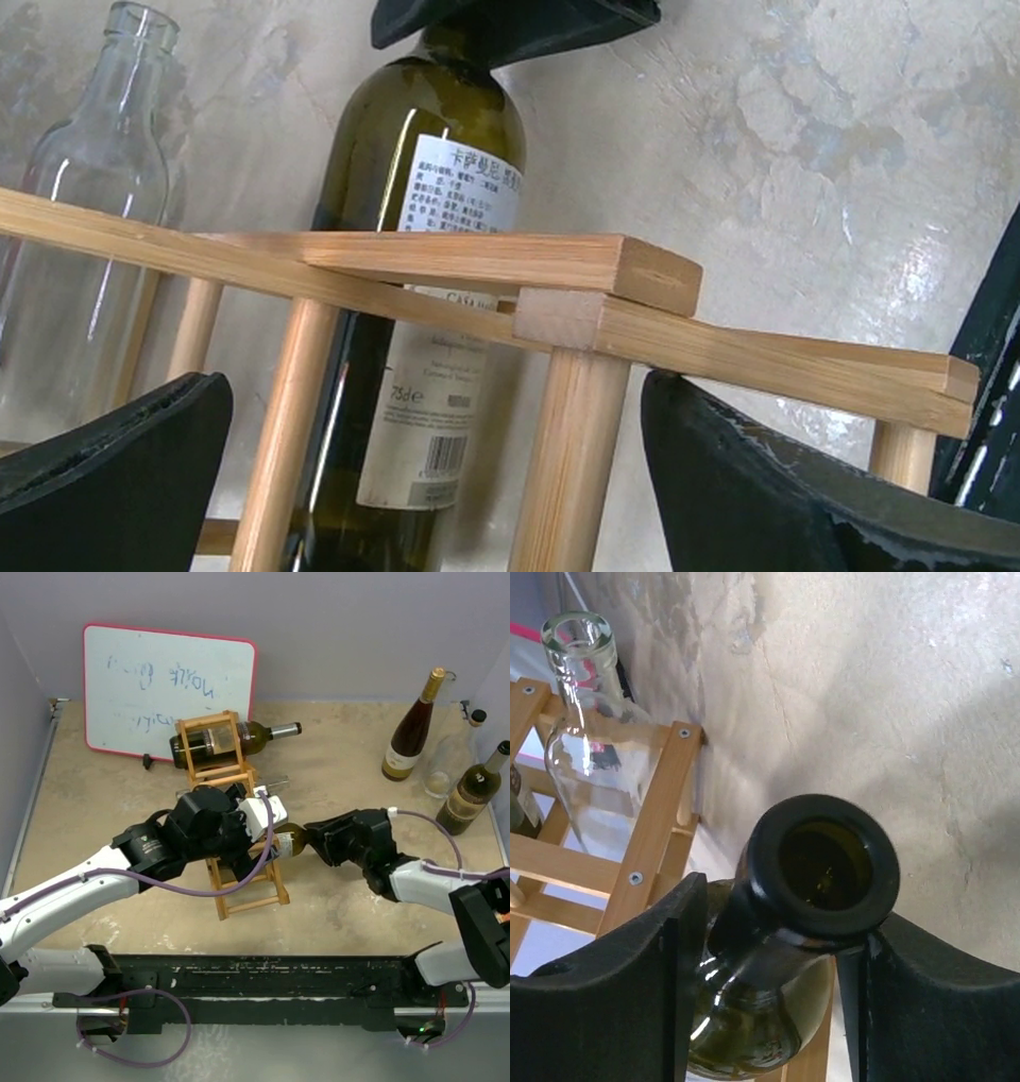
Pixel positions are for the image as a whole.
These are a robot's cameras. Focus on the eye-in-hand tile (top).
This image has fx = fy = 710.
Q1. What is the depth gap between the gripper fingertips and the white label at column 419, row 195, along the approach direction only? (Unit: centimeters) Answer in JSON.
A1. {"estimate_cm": 9.7}

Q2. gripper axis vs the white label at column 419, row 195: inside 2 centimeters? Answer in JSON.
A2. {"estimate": false}

